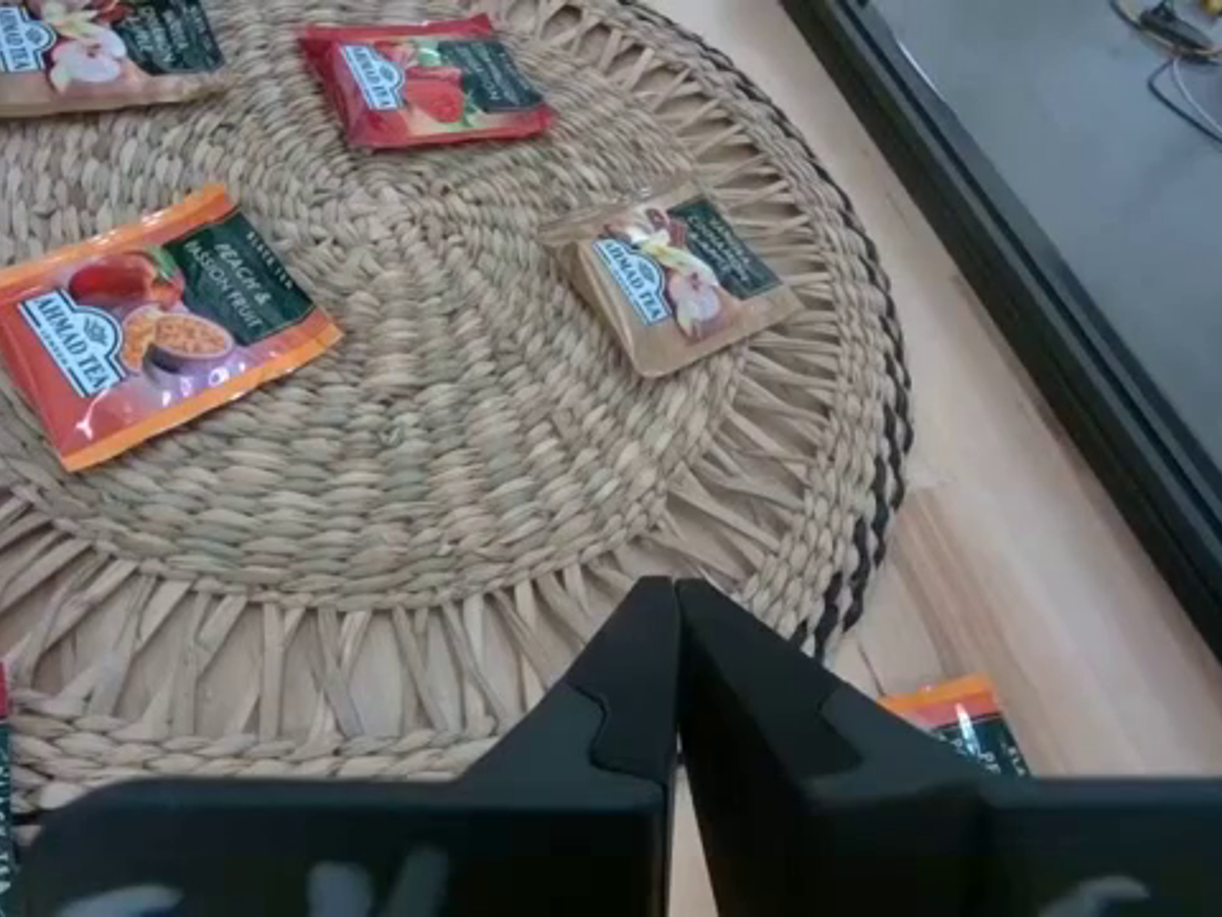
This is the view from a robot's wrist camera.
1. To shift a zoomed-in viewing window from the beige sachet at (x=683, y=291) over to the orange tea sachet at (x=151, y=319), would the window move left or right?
Left.
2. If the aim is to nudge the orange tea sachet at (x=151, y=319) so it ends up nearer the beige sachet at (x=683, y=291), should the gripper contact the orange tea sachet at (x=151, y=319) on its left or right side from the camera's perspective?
Left.
